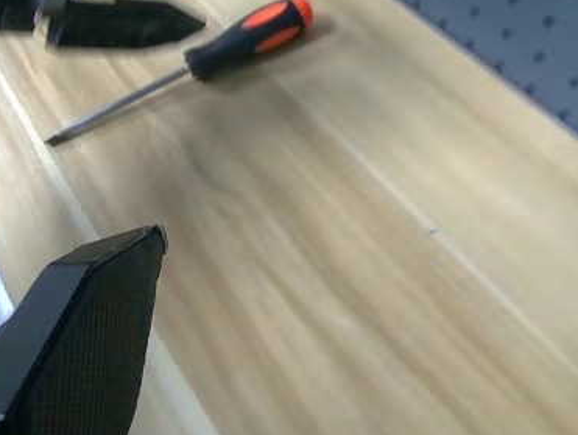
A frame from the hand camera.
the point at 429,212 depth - 0.31m.
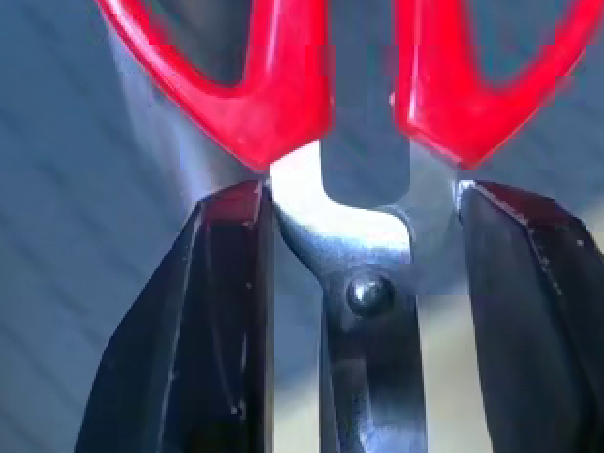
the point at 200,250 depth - 0.09m.
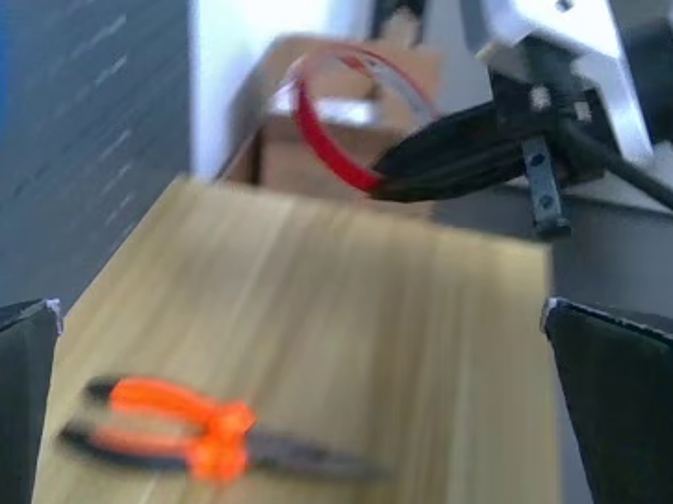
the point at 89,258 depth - 0.45m.
